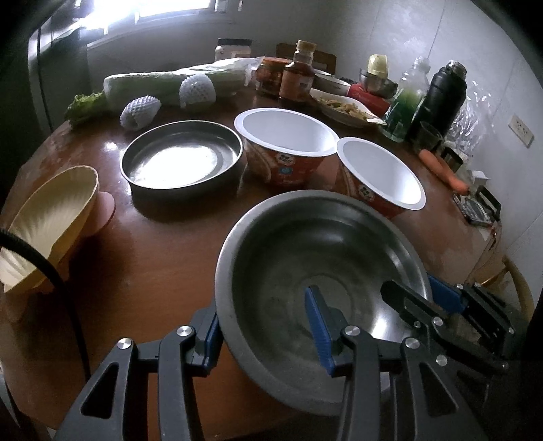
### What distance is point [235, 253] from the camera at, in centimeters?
approx. 11.0 centimeters

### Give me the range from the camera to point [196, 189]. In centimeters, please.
approx. 17.1 centimeters

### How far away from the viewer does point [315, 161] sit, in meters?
approx. 0.174 meters

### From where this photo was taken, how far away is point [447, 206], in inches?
approx. 11.0 inches

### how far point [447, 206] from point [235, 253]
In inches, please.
approx. 15.4 inches

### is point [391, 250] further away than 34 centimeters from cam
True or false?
false

